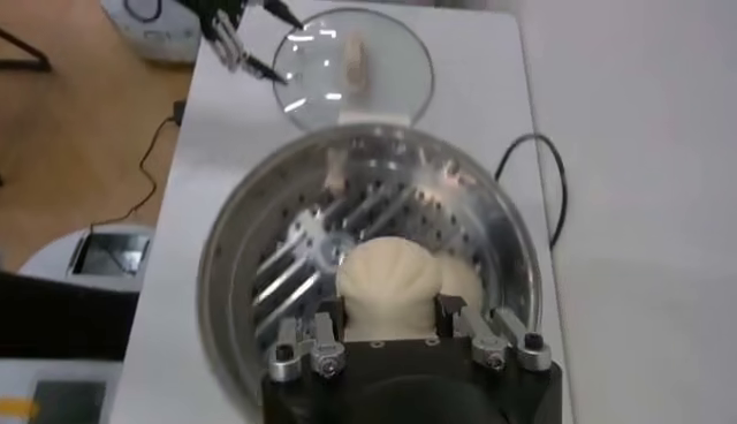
Prompt: depth from camera for the perforated tray located at <287, 271>
1) 26.6 inches
2) 9.2 inches
3) 45.2 inches
4) 15.7 inches
Response: 4

Prompt: How far apart are the perforated tray located at <287, 271> and the held baozi located at <387, 286> in real space, point to point?
1) 8.1 inches
2) 12.5 inches
3) 5.2 inches
4) 3.3 inches
Response: 1

Prompt: So how far away from us is point <694, 309> in this picture?
1) 13.0 inches
2) 6.6 inches
3) 3.4 inches
Response: 1

Prompt: Between point <10, 167> and point <422, 296>, which is at greater depth?
1) point <10, 167>
2) point <422, 296>
Response: 1

